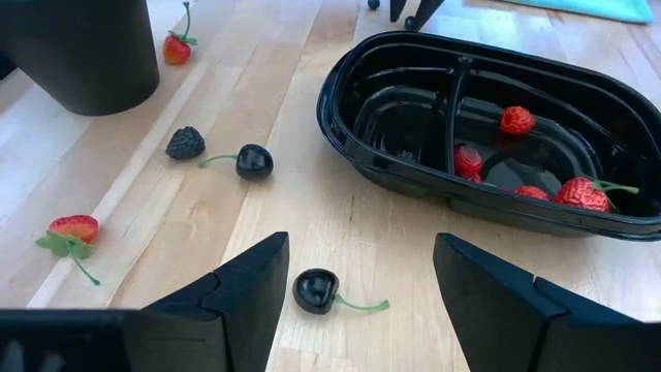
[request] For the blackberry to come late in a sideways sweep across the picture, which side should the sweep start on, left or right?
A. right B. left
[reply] A. right
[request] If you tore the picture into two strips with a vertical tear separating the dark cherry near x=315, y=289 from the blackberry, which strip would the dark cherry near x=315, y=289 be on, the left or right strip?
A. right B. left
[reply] A. right
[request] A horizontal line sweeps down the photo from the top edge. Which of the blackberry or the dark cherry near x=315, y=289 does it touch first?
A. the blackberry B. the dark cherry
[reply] A. the blackberry
